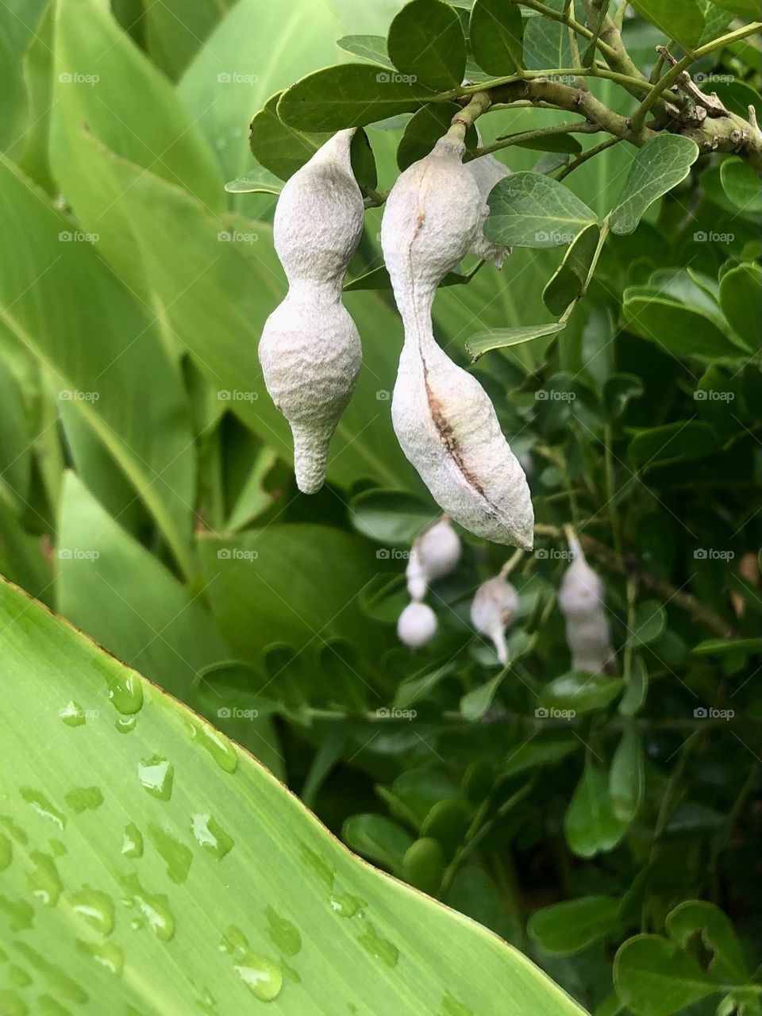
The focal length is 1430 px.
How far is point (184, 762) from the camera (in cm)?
30.4
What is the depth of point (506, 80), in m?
0.262
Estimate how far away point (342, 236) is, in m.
0.261
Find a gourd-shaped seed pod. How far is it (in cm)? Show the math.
Pixel: (427, 374)
Edges: (414, 163), (479, 536)
Size in pixels = √((479 − 414)² + (536 − 163)²) = 379 px
Physical size ≈ 6.6 cm
Depth = focal length × physical size ÷ size in pixels = 1430 × 6.6 ÷ 379 = 24.9 cm
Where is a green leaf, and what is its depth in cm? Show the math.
Pixel: (348, 97)
Edges: (278, 107), (428, 89)
Size in pixels = √((428 − 278)² + (107 − 89)²) = 151 px
Physical size ≈ 2.7 cm
Depth = focal length × physical size ÷ size in pixels = 1430 × 2.7 ÷ 151 = 25.6 cm
